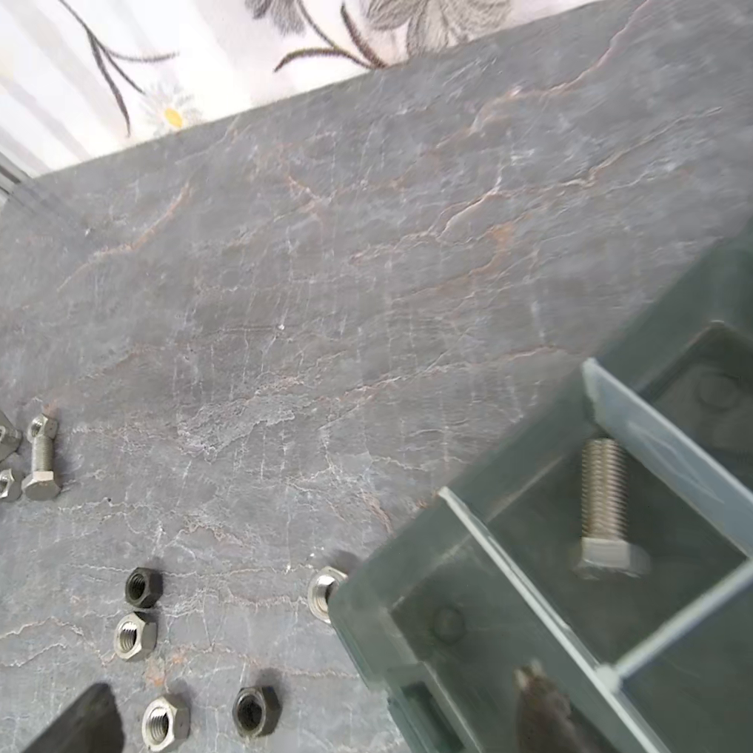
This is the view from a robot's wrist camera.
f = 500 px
> fingertips past the silver bolt @ <606, 553> after moving the gripper 5 cm forward? (Y/N)
N
> In image coordinates, is the end effector's position left of the silver bolt @ <606, 553>? (Y/N)
Y
